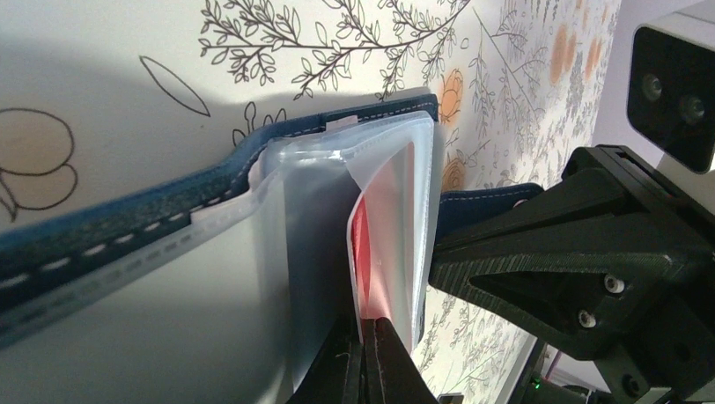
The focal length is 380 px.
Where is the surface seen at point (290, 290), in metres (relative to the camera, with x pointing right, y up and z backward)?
(-0.016, -0.021, -0.089)

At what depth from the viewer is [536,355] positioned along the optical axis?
18.50 inches

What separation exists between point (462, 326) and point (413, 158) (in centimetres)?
14.7

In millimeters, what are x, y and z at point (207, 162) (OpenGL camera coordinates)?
(-28, 7, -70)

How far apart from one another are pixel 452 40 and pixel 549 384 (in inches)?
17.76

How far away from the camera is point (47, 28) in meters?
0.05

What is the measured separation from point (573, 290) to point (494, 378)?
225mm

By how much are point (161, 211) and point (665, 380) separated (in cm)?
17.3

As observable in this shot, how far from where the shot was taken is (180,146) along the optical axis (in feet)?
0.21

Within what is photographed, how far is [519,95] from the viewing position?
212 millimetres

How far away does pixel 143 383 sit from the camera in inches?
2.46

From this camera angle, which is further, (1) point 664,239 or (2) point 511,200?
(2) point 511,200

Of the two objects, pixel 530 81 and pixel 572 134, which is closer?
pixel 530 81

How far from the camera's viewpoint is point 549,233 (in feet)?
0.45

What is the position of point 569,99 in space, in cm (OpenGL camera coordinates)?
(18.5, 9.0, -33.1)

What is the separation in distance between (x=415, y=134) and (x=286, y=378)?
0.07 m

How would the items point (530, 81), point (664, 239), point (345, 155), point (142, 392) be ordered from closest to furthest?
point (142, 392) → point (345, 155) → point (664, 239) → point (530, 81)

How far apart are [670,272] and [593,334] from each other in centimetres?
3.9

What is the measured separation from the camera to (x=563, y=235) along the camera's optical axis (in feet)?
0.45

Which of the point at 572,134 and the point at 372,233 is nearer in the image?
the point at 372,233

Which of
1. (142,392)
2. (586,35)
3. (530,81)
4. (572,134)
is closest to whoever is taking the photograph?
(142,392)

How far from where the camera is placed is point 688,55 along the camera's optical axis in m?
0.11

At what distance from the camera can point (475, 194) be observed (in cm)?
15.4
